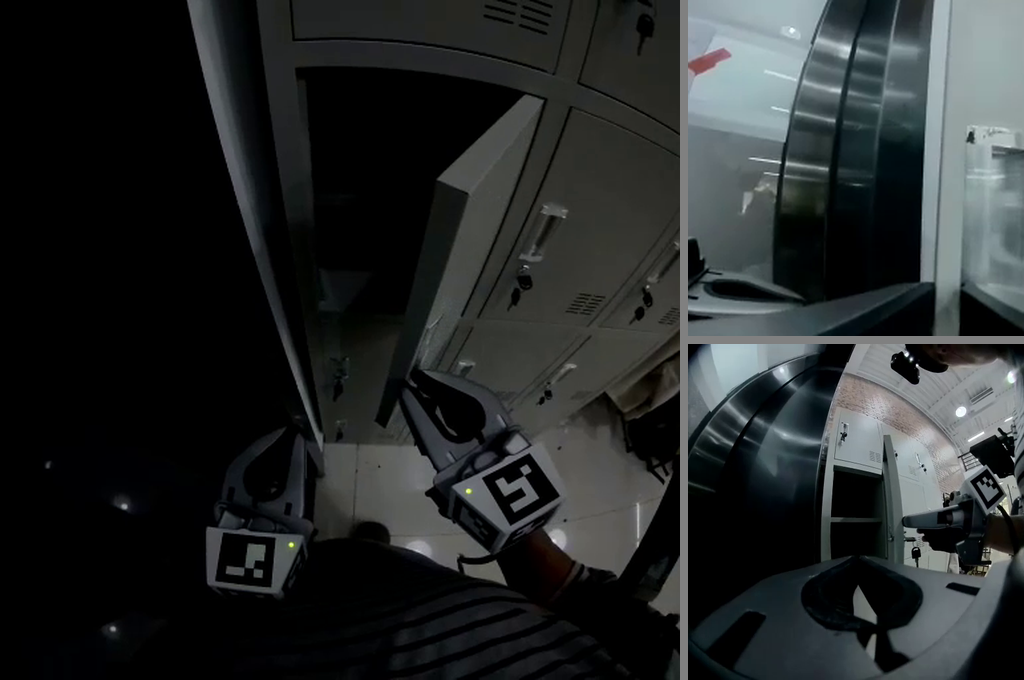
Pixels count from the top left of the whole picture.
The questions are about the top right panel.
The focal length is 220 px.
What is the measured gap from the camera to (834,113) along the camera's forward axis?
48.7 centimetres

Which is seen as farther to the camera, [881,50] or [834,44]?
[834,44]

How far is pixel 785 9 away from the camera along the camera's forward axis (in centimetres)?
49.7

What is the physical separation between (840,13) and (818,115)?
0.920 ft

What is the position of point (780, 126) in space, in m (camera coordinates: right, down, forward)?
(-0.151, -0.081, 0.465)

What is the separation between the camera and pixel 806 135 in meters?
0.47

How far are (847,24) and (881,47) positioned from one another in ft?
0.85

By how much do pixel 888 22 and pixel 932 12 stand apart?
3.89 inches

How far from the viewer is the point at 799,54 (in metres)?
0.49

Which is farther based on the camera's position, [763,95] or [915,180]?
[763,95]

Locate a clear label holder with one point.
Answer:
(996, 206)

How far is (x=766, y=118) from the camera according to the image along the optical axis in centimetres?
45.9

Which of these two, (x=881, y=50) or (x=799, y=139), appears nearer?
(x=881, y=50)

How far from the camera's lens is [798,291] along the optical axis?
413 millimetres

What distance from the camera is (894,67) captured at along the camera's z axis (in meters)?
0.30

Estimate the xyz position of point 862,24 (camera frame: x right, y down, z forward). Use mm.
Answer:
(-8, -361, 529)

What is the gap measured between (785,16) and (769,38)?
0.07 m

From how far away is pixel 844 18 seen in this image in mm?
526
